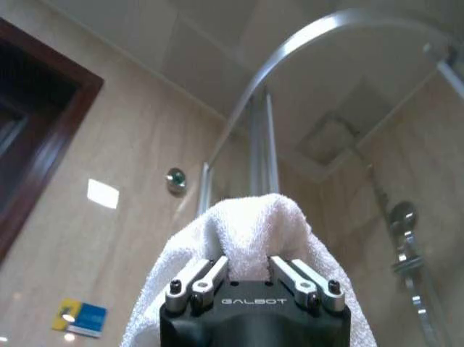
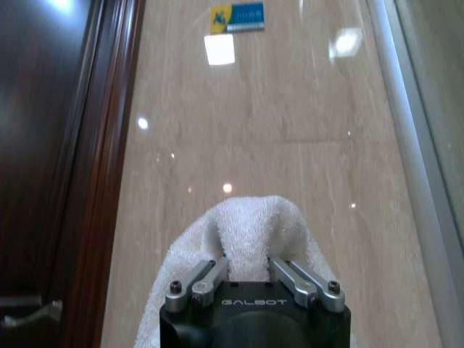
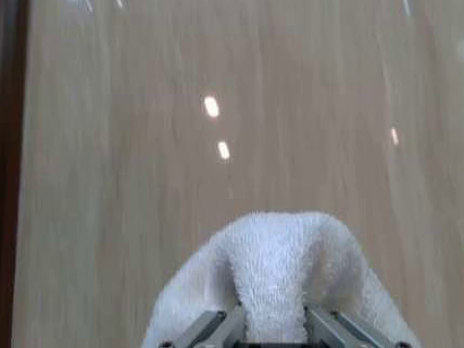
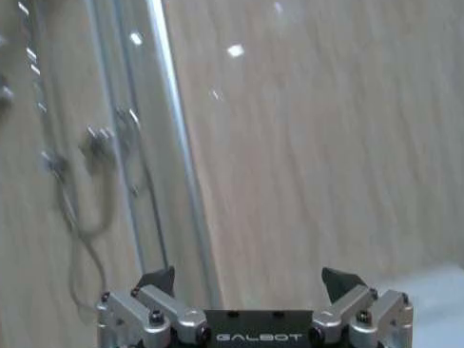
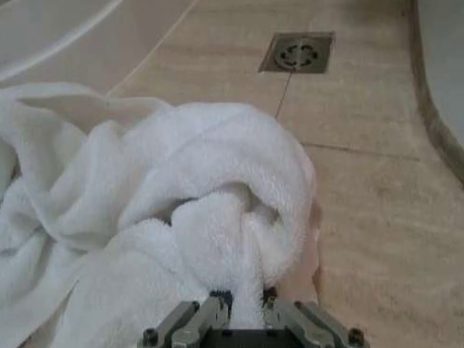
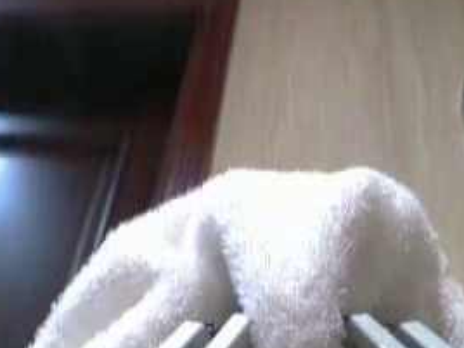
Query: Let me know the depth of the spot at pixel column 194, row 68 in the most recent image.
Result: roughly 2.8 ft
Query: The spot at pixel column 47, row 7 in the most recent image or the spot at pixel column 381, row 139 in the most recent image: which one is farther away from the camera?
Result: the spot at pixel column 47, row 7 in the most recent image
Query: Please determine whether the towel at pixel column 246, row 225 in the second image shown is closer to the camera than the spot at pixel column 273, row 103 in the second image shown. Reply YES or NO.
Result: YES
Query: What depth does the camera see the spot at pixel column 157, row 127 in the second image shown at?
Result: roughly 1.5 ft
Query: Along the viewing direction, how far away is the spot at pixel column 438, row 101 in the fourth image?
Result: roughly 3.6 ft
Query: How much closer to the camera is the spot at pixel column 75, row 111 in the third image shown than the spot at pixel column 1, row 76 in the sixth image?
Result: 2.1 ft
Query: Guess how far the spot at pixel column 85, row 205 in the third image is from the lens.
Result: roughly 1.2 ft
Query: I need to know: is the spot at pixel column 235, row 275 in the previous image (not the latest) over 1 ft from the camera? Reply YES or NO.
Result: NO
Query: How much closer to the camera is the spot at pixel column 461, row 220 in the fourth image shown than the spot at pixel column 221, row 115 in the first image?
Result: 1.3 ft
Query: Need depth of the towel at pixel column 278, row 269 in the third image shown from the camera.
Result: roughly 0.6 ft
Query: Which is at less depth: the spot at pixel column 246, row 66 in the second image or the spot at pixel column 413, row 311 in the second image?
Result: the spot at pixel column 413, row 311 in the second image
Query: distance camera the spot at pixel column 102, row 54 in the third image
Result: roughly 1.2 ft
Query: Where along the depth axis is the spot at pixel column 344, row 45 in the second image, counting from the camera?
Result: roughly 1.6 ft
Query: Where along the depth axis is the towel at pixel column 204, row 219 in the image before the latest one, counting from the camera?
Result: roughly 0.7 ft
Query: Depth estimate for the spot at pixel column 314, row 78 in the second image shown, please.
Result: roughly 1.6 ft
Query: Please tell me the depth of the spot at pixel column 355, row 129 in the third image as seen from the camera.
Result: roughly 1.2 ft
